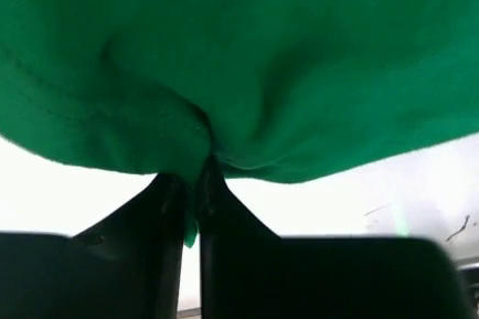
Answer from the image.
<question>What's the horizontal offset of the green cloth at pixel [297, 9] from the tool tip in this view, in inches? Just the number. Use signs: + is right.</question>
<answer>+1.0</answer>
